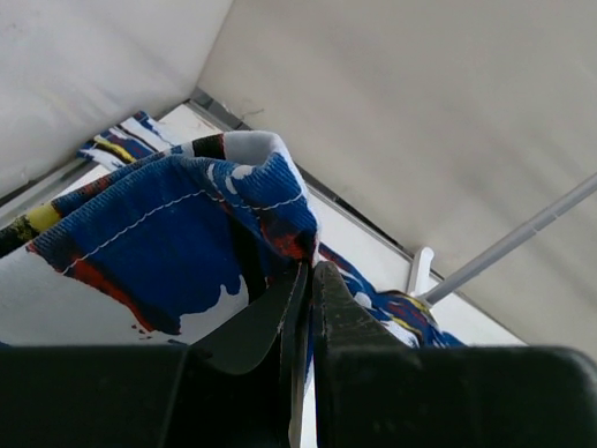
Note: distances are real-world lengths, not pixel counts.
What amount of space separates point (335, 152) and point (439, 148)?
19.4 centimetres

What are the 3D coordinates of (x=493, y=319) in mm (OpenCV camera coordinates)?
(429, 209, 962)

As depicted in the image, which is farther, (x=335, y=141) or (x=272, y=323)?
(x=335, y=141)

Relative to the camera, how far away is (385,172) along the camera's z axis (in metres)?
0.860

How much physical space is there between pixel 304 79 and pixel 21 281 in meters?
0.719

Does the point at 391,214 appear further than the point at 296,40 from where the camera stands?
Yes

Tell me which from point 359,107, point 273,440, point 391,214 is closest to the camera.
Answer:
point 273,440

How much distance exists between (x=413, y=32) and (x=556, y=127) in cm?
29.3

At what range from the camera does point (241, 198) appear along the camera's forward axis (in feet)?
0.403

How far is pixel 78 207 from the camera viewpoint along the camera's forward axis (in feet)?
0.457

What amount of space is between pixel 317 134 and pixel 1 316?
0.744 metres

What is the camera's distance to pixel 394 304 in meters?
0.722

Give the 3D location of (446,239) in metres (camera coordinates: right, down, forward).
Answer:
(0.304, 0.032, 0.907)

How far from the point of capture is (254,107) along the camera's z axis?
2.810ft

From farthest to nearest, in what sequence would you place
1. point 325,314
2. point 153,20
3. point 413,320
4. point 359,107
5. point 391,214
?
point 391,214
point 359,107
point 413,320
point 153,20
point 325,314

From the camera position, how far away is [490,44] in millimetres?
694

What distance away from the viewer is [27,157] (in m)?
0.561

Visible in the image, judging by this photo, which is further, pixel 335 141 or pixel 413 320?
pixel 335 141

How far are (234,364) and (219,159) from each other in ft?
0.243

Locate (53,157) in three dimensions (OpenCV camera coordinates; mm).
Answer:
(-323, -88, 613)

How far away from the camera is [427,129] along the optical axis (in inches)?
31.29

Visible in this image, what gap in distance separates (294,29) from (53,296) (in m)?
0.709

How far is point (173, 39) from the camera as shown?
663 millimetres
